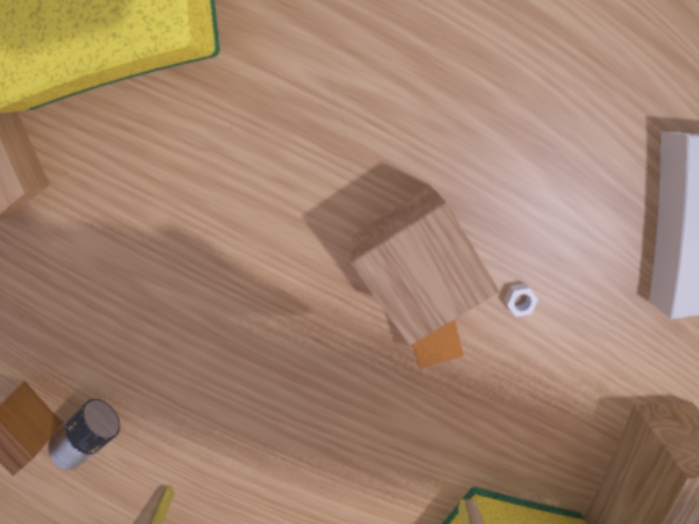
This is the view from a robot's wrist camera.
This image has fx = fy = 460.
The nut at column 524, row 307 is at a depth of 0.20 m.
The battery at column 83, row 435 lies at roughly 0.21 m from the camera.
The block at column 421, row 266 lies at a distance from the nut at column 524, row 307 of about 0.07 m.
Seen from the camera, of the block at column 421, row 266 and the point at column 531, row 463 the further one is the point at column 531, row 463.
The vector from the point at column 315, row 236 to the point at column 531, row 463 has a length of 0.18 m.
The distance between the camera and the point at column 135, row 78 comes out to 0.18 m.
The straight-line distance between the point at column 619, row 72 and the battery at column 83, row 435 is 0.32 m.
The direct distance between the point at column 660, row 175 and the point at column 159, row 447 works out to 0.31 m.
